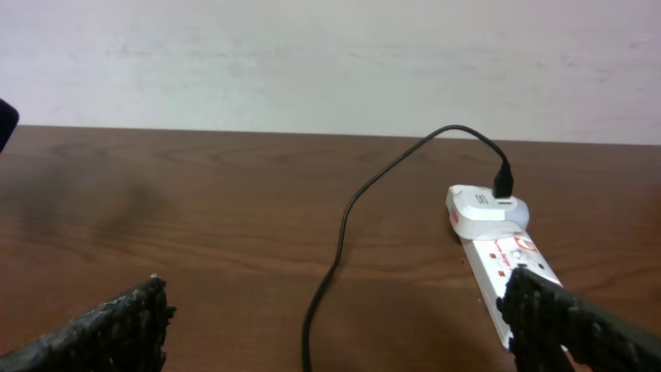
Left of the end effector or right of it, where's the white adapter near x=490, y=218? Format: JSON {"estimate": "right"}
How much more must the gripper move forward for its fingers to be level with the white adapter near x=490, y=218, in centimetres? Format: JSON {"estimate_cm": 20.3}
